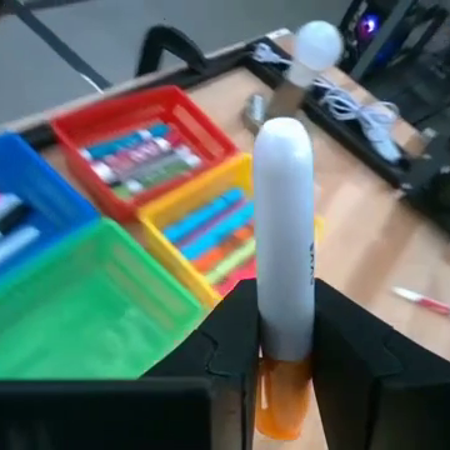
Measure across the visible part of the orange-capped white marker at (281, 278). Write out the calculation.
Actual size ≈ 1.1 cm
Edges: (256, 279), (313, 278)
Apparent size = √((313 - 256)² + (279 - 278)²) = 57 px
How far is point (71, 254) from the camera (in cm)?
30.9
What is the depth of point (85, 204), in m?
0.322
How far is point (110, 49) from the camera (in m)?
1.894
